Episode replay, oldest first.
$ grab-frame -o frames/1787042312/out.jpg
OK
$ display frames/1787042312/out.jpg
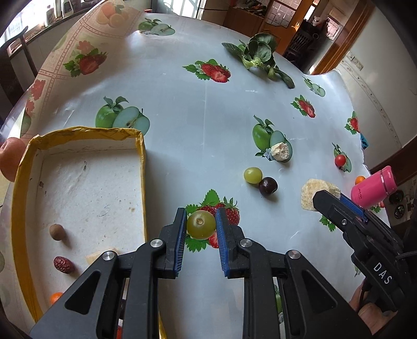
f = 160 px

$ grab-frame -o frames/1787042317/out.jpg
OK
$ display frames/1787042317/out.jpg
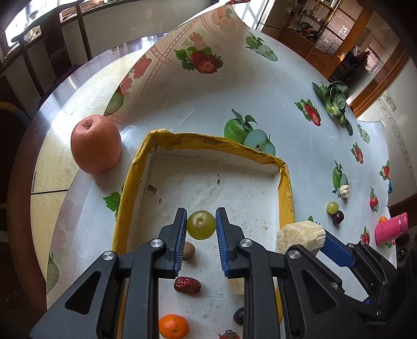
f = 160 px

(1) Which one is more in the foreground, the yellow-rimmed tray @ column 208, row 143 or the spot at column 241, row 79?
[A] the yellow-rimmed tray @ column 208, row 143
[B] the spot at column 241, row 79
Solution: [A] the yellow-rimmed tray @ column 208, row 143
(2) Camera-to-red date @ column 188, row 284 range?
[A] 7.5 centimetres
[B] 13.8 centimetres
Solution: [B] 13.8 centimetres
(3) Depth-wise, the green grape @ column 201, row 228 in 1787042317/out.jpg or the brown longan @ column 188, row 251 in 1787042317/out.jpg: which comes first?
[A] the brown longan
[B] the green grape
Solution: [B] the green grape
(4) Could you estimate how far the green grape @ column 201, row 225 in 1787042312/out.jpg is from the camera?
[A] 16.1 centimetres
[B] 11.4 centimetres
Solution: [B] 11.4 centimetres
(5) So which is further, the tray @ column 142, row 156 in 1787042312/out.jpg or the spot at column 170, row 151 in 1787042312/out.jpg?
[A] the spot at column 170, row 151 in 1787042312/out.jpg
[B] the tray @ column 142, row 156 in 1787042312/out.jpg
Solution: [A] the spot at column 170, row 151 in 1787042312/out.jpg
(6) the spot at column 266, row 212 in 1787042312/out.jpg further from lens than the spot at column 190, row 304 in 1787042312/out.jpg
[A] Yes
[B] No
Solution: [A] Yes
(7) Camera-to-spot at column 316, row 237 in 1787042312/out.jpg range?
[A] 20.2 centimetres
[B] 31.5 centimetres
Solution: [A] 20.2 centimetres
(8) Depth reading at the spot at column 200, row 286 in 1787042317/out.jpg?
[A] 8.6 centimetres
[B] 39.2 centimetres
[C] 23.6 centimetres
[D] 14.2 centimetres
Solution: [D] 14.2 centimetres
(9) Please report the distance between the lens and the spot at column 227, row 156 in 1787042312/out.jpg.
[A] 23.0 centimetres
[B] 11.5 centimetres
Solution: [A] 23.0 centimetres
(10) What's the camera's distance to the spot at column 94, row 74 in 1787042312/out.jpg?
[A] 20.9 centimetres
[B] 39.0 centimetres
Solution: [A] 20.9 centimetres
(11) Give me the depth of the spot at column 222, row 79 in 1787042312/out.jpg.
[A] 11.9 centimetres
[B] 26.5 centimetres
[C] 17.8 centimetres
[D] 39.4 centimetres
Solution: [B] 26.5 centimetres
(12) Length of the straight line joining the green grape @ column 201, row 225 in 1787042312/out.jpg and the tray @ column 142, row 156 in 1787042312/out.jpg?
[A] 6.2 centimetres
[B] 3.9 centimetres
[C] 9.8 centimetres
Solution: [C] 9.8 centimetres
